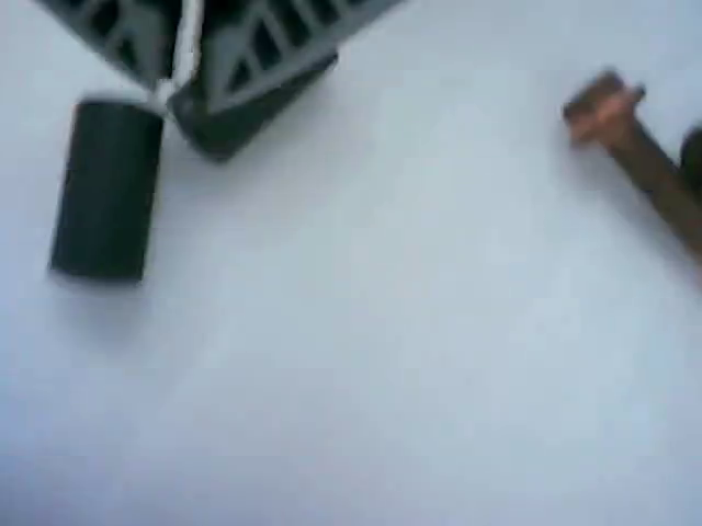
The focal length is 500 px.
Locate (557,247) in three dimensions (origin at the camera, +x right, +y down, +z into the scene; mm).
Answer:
(108, -4, 252)

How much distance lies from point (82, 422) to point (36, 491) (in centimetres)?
4.6

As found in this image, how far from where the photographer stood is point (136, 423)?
10.05 inches

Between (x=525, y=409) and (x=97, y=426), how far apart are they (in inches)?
8.65

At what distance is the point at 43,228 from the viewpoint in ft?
0.81

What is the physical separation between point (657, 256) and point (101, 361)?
28.6 centimetres

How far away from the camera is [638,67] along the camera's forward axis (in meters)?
0.24

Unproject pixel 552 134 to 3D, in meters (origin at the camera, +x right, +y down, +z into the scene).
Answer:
(0.102, -0.060, 0.247)

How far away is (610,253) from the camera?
253 millimetres

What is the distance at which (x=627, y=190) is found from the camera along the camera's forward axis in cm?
25.0

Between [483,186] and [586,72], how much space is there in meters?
0.07

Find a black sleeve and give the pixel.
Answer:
[104,186]

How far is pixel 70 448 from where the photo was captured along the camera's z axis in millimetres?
256

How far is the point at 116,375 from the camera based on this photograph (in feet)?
0.83

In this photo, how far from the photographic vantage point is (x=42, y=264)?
0.815 ft
